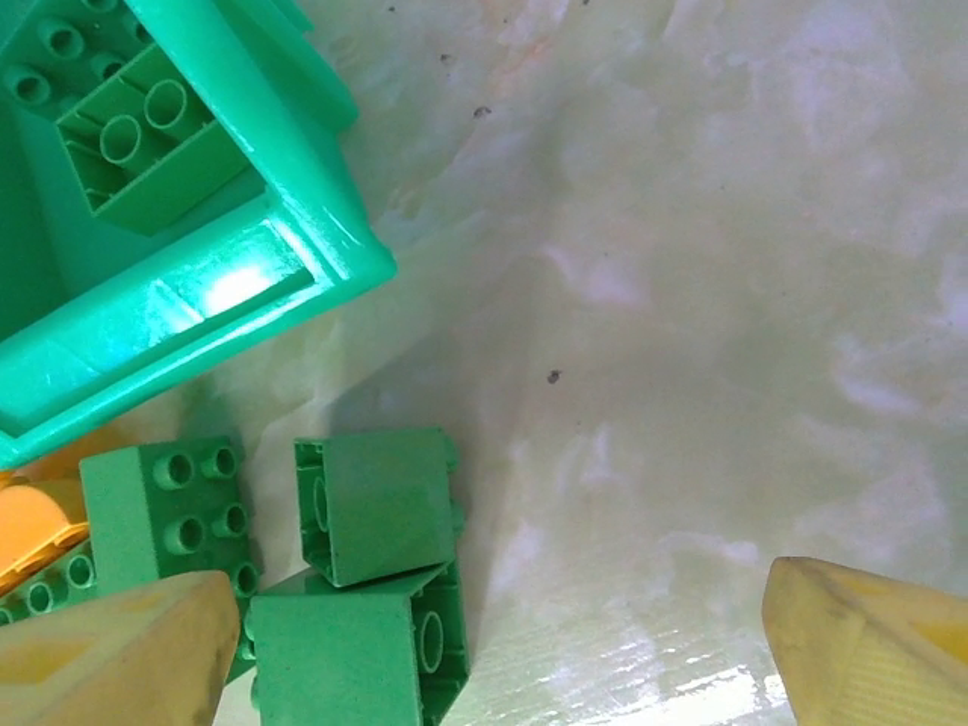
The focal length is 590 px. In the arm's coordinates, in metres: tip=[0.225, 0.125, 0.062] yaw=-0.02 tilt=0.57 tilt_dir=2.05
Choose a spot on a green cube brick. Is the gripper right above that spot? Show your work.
Green cube brick: pixel (368, 654)
Spot straight below the gripper: (562, 525)
Error right in the picture ~ -0.035 m
Error up in the picture ~ -0.022 m
Picture right, in the arm's axes = (cos(yaw), sin(yaw)) = (cos(-0.02), sin(-0.02)) = (1.000, -0.020)
Picture up, in the arm's axes = (-sin(yaw), cos(yaw)) = (0.020, 1.000)
Move = error right * picture right + error up * picture up = -0.035 * (1.000, -0.020) + (-0.022) * (0.020, 1.000) = (-0.035, -0.021) m
New position = tip + move = (0.225, 0.125) + (-0.035, -0.021) = (0.190, 0.104) m
Distance to move = sqrt((-0.035)**2 + (-0.021)**2) = 0.041 m
Lined up (within 0.02 m)? 0.041 >= 0.02, so no
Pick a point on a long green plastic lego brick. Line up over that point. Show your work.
Long green plastic lego brick: pixel (167, 513)
Spot straight below the gripper: (562, 525)
Error right in the picture ~ -0.092 m
Error up in the picture ~ 0.004 m
Picture right, in the arm's axes = (cos(yaw), sin(yaw)) = (cos(-0.02), sin(-0.02)) = (1.000, -0.020)
Picture up, in the arm's axes = (-sin(yaw), cos(yaw)) = (0.020, 1.000)
Move = error right * picture right + error up * picture up = -0.092 * (1.000, -0.020) + 0.004 * (0.020, 1.000) = (-0.092, 0.006) m
New position = tip + move = (0.225, 0.125) + (-0.092, 0.006) = (0.133, 0.131) m
Distance to move = sqrt((-0.092)**2 + 0.006**2) = 0.092 m
Lined up already (within 0.02 m)? 0.092 >= 0.02, so no
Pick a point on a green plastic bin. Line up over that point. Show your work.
Green plastic bin: pixel (183, 215)
Spot straight below the gripper: (562, 525)
Error right in the picture ~ -0.103 m
Error up in the picture ~ 0.085 m
Picture right, in the arm's axes = (cos(yaw), sin(yaw)) = (cos(-0.02), sin(-0.02)) = (1.000, -0.020)
Picture up, in the arm's axes = (-sin(yaw), cos(yaw)) = (0.020, 1.000)
Move = error right * picture right + error up * picture up = -0.103 * (1.000, -0.020) + 0.085 * (0.020, 1.000) = (-0.101, 0.087) m
New position = tip + move = (0.225, 0.125) + (-0.101, 0.087) = (0.124, 0.212) m
Distance to move = sqrt((-0.101)**2 + 0.087**2) = 0.133 m
Lined up already (within 0.02 m)? 0.133 >= 0.02, so no
